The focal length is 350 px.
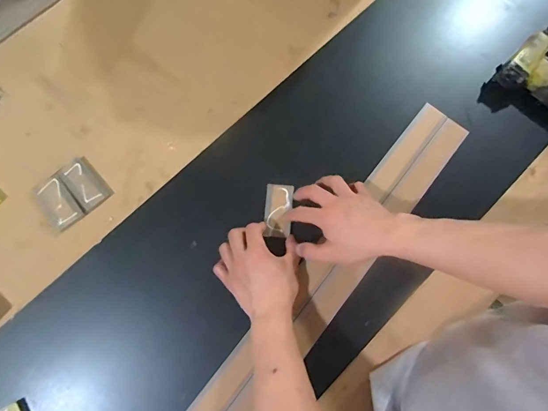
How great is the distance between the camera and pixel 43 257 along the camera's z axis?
50.3 centimetres

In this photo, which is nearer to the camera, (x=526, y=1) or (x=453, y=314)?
(x=453, y=314)

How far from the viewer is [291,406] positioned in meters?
0.364

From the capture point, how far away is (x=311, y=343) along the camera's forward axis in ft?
1.502

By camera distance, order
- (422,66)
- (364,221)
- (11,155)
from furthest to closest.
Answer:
(422,66) > (11,155) > (364,221)

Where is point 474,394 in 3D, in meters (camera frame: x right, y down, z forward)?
(0.179, 0.168, 0.308)

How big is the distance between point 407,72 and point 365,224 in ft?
1.065

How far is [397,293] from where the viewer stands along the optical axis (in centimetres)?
51.1

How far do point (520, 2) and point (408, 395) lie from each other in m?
0.667

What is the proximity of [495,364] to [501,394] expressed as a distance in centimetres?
4.2

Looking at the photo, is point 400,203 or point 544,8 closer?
point 400,203

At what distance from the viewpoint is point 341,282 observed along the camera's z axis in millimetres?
501

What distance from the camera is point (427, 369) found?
40.1 cm

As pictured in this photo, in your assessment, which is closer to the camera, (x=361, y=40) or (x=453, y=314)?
(x=453, y=314)

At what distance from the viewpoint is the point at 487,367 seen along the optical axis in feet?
1.075

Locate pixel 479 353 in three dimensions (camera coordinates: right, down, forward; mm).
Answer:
(211, 152, 355)

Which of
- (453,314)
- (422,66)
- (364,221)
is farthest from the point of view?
(422,66)

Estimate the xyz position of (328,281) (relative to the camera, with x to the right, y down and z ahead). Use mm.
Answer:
(79, 109, 500)

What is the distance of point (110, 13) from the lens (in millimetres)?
584

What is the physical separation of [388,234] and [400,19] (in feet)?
1.379

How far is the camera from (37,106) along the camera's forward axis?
0.560 meters

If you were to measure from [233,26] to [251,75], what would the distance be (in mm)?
92

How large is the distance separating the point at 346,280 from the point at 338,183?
141 millimetres
